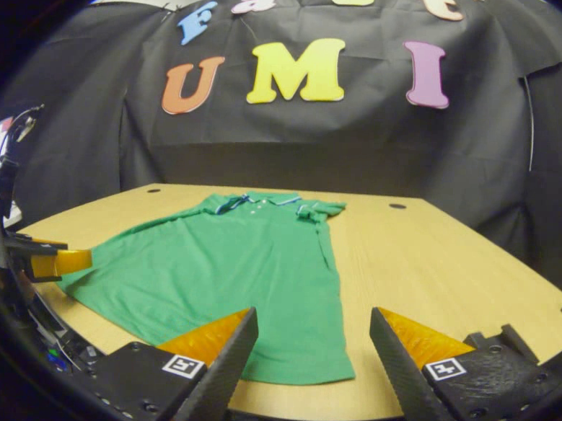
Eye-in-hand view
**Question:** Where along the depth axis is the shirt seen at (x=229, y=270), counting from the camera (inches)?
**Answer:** Close to 11.9 in.

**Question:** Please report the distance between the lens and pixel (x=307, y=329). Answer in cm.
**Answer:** Around 19.5 cm.

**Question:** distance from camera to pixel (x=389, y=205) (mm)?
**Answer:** 615 mm.

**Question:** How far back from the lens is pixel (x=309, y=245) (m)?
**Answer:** 0.375 m from the camera.

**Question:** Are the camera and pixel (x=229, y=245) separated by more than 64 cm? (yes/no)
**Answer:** no

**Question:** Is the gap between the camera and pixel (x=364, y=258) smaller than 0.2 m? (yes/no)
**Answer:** no

